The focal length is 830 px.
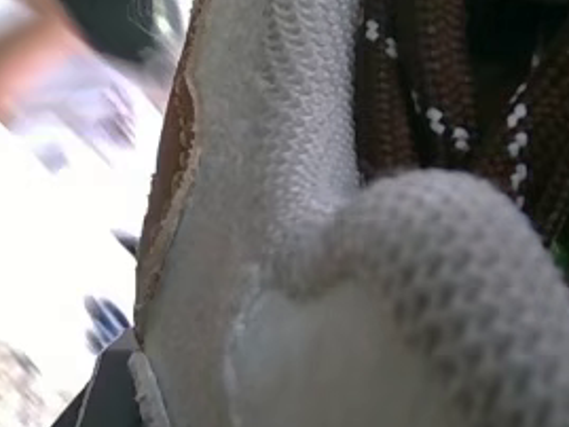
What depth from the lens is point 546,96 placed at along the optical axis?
0.216 ft

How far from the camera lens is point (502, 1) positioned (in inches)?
2.99

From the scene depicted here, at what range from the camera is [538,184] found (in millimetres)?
65

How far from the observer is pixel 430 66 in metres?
0.069

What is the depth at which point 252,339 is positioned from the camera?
6.3 centimetres

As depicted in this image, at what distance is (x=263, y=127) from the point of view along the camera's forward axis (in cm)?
6.9

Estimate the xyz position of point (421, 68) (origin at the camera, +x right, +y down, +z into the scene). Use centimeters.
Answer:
(1.1, -1.2, 7.0)

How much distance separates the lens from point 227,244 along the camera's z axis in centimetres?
6.9

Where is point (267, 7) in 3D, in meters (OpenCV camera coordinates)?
(-0.001, -0.017, 0.073)

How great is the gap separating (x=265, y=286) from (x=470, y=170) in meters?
0.019

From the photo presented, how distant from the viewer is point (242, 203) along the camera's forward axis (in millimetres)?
69

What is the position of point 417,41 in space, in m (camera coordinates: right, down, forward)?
(0.011, -0.014, 0.070)

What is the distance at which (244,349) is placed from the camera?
63 mm

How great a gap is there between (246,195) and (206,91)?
15mm

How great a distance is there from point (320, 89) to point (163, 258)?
0.024m
